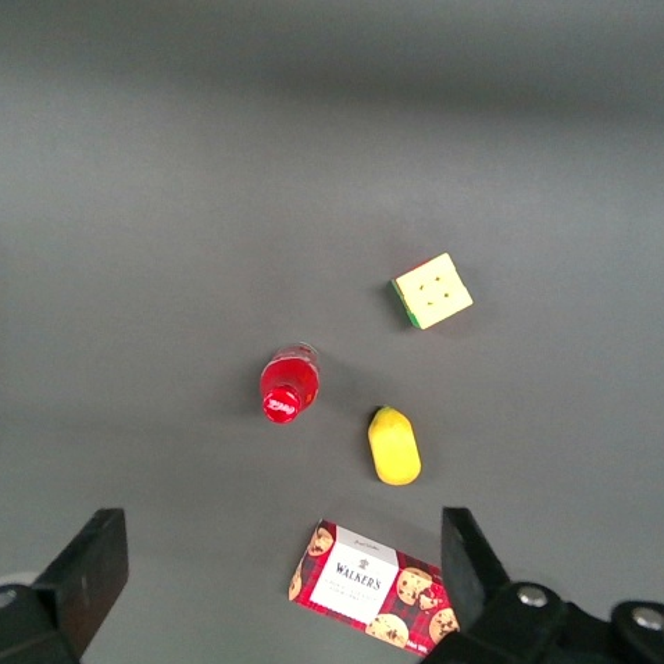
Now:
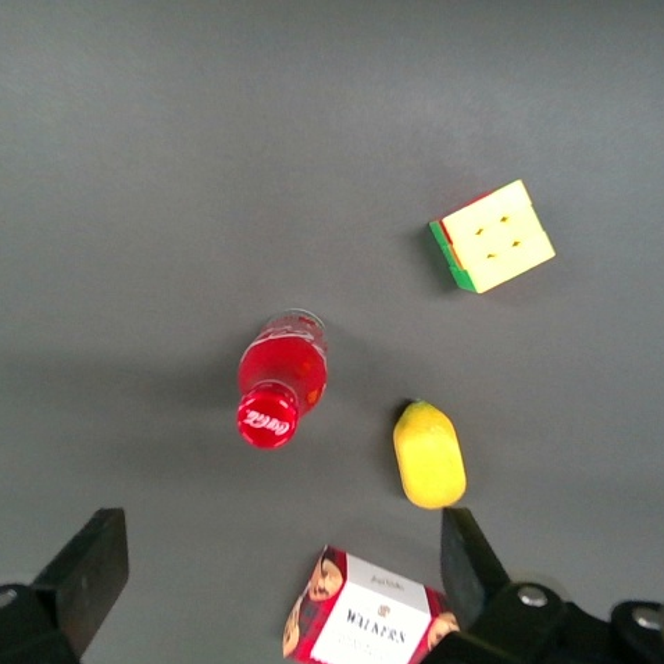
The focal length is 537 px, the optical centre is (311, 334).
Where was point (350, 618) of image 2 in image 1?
[339, 570]
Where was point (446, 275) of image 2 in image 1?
[404, 317]
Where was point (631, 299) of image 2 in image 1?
[536, 332]
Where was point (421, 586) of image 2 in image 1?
[393, 550]
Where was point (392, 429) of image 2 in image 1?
[367, 428]
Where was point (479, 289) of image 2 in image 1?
[423, 326]
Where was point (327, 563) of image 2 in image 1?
[321, 530]
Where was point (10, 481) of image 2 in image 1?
[84, 472]
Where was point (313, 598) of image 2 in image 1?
[311, 554]
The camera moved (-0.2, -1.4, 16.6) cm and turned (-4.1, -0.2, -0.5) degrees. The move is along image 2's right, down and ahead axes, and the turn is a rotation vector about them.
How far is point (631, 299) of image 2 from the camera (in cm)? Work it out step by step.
Match in image 1: (536, 332)
Lens distortion: small
Without the rotation = (536, 332) rotated by (4.1, 0.2, 0.5) degrees = (539, 295)
Parallax in x = 539 − 631 = -92 px
Pixels from centre = 539 − 311 = 228 px
Depth = (focal length × move right − pixels from centre × move ahead) / parallax = (537 × (-0.2) − 228 × 16.6) / (-92) = (-107.4 − 3784.8) / (-92) = -3892.2 / (-92) = 42.3 cm
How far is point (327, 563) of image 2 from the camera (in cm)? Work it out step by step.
Match in image 1: (321, 530)
Lens distortion: small
Without the rotation = (321, 530) rotated by (4.1, 0.2, 0.5) degrees = (321, 488)
Parallax in y = 488 − 563 = -75 px
Pixels from centre = 488 − 334 = 154 px
Depth = (focal length × move down − pixels from centre × move ahead) / parallax = (537 × (-1.4) − 154 × 16.6) / (-75) = (-751.8 − 2556.4) / (-75) = -3308.2 / (-75) = 44.1 cm
